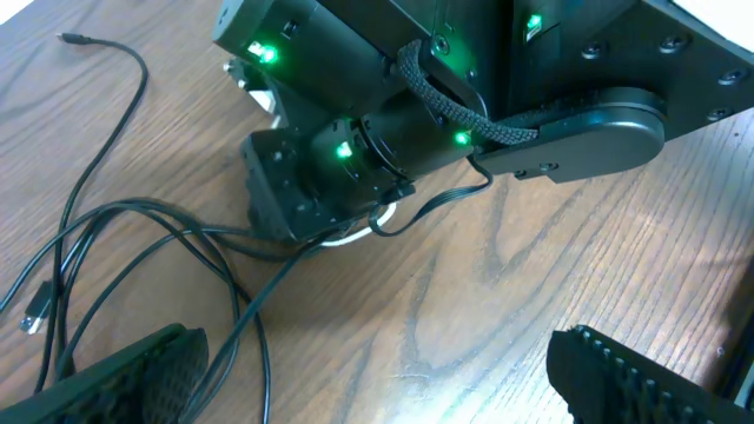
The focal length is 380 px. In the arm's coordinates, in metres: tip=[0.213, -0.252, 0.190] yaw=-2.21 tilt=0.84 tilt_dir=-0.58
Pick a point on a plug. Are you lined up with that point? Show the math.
Plug: at (38, 310)
Going straight down, the gripper lands at: (392, 358)
Offset right in the picture ≈ -0.282 m
Offset up in the picture ≈ 0.031 m
Picture right, in the arm's axes = (cos(yaw), sin(yaw)) = (cos(-2.21), sin(-2.21)) = (-0.597, -0.803)
Picture up, in the arm's axes = (-sin(yaw), cos(yaw)) = (0.803, -0.597)
Move = offset right × picture right + offset up × picture up = -0.282 × (-0.597, -0.803) + 0.031 × (0.803, -0.597) = (0.193, 0.208) m
Target = tip + move = (0.213, -0.252) + (0.193, 0.208) = (0.406, -0.044) m
Distance to move = √(0.193² + 0.208²) = 0.284 m
Lined up (within 0.02 m)? 0.284 ≥ 0.02, so no
